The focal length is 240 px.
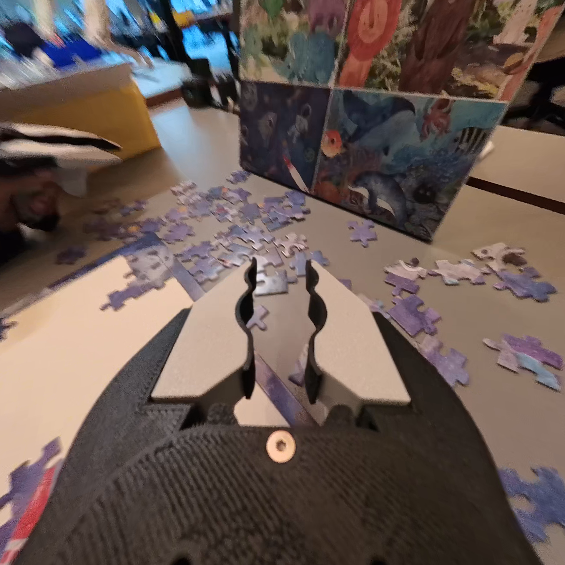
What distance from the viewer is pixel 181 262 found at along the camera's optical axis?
263mm

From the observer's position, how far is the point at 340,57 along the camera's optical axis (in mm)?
228

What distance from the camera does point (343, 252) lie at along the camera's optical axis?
24.3 centimetres

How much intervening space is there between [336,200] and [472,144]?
131 millimetres

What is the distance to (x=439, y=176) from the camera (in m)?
0.21

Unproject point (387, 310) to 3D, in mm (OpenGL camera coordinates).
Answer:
(88, -23, -197)

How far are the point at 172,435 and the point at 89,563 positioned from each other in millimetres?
19

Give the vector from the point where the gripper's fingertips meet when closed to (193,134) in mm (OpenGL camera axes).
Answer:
(-189, 301, -353)

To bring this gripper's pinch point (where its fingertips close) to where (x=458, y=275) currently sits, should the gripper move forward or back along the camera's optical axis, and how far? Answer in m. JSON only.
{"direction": "forward", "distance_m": 0.054}

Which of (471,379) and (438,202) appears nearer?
(471,379)

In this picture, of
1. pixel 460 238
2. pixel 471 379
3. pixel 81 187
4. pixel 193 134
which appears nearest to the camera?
pixel 471 379

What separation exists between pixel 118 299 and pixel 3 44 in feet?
11.18

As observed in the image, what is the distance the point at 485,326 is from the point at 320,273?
153mm

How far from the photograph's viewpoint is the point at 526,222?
0.24 m

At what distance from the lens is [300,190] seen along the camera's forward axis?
0.32m

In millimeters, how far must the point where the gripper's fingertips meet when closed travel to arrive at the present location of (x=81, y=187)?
316

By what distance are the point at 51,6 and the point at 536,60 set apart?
2645mm

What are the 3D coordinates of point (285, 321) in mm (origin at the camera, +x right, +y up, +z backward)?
(2, -33, -202)

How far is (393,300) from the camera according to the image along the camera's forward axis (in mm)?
200

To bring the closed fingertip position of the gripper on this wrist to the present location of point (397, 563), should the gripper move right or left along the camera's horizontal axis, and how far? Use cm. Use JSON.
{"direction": "right", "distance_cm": 1.8}

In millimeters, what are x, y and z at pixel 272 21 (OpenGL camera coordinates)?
(-10, 285, -259)

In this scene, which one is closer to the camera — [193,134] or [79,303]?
[79,303]

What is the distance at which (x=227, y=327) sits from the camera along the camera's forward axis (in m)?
0.09

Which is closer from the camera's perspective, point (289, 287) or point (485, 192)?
point (289, 287)

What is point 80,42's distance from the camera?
1.39m

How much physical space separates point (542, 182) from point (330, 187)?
0.781ft

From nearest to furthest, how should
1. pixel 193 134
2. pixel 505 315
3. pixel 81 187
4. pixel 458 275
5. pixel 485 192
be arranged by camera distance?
pixel 505 315 → pixel 458 275 → pixel 485 192 → pixel 81 187 → pixel 193 134
